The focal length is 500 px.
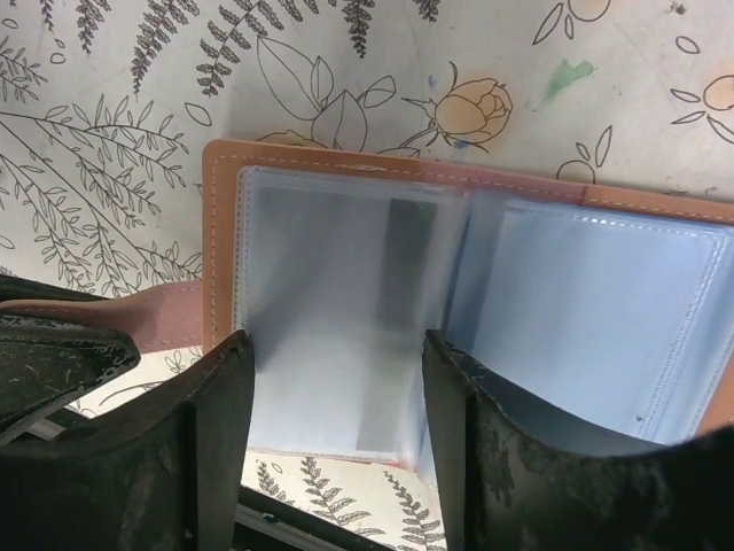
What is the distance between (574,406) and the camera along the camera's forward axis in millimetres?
144

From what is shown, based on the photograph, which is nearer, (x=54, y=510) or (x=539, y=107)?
(x=54, y=510)

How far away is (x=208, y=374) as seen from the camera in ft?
0.343

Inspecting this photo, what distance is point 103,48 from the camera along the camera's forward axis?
138 mm

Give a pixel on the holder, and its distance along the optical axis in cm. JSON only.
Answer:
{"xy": [608, 299], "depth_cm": 13.5}

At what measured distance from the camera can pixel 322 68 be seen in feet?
0.433

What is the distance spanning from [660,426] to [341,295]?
99mm

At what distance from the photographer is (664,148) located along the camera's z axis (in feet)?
0.417

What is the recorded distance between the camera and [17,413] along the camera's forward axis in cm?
11.7

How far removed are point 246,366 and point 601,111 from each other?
0.363 feet

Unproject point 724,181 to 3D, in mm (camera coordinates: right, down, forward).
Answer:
(89, -23, 128)

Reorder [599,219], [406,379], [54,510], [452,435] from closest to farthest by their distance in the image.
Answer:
[54,510] → [452,435] → [599,219] → [406,379]

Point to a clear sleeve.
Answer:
(321, 264)

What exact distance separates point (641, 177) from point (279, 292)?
10.0 centimetres

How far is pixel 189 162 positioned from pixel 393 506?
138 mm

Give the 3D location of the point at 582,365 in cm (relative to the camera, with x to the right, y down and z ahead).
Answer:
(6.0, 2.5, 14.0)

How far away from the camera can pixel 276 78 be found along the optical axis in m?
0.135

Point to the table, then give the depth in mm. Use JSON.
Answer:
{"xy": [23, 92], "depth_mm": 147}

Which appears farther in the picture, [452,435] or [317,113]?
[317,113]

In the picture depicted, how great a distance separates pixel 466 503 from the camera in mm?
98
